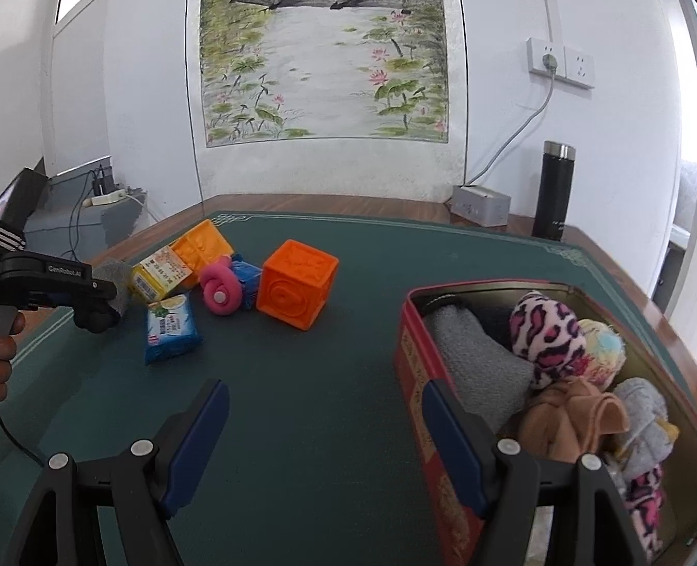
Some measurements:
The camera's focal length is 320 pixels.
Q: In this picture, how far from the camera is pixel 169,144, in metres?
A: 0.807 metres
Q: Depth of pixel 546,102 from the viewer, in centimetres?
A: 53.9 centimetres
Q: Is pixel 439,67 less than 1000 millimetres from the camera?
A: Yes
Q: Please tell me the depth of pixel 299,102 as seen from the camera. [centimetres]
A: 68.9 centimetres
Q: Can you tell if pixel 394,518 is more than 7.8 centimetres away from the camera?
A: Yes
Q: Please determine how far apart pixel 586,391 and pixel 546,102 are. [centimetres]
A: 71.1 centimetres
